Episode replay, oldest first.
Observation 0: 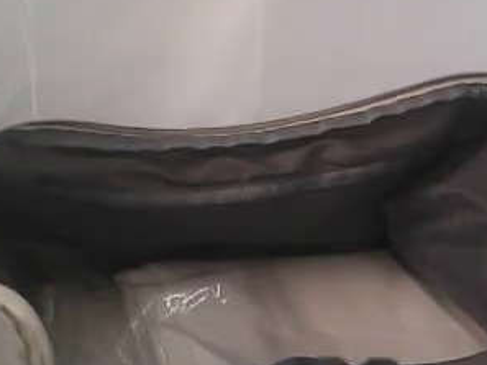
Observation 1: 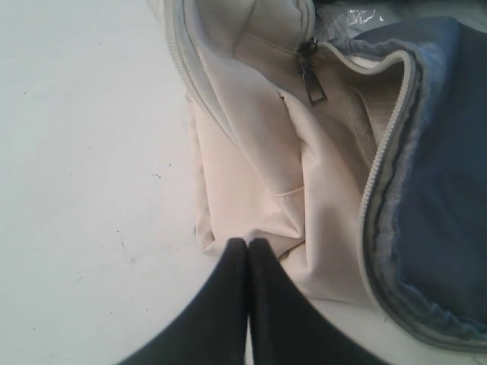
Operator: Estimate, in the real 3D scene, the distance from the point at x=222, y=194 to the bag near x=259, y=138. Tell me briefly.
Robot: ~124 millimetres
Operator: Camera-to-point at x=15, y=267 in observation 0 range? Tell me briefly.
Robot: Maybe 476 millimetres.
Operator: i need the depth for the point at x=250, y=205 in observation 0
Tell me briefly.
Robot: Close to 478 millimetres.
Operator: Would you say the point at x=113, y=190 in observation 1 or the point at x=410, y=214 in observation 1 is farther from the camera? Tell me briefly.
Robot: The point at x=113, y=190 in observation 1, I'd say.
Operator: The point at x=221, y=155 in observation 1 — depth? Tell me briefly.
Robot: About 324 millimetres from the camera.
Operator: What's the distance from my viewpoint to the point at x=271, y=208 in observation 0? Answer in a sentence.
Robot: The camera is 487 millimetres from the point at x=271, y=208 in observation 0.
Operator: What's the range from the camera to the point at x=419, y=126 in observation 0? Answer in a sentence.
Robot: The depth is 493 millimetres.
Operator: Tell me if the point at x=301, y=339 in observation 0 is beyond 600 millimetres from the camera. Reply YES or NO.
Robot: NO
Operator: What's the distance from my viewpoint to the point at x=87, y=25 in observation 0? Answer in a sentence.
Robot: It's 626 millimetres away.
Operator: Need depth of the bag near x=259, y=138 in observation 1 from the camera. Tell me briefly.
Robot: 186 millimetres from the camera.
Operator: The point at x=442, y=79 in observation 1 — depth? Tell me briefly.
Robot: Somewhere near 145 millimetres.
